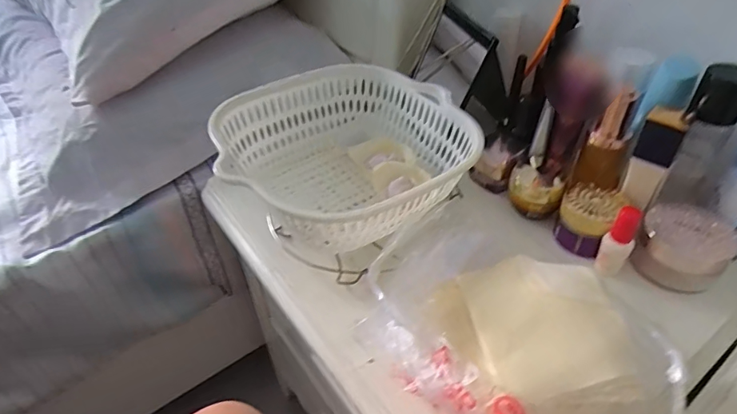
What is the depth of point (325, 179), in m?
0.409
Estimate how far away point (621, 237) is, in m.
0.389
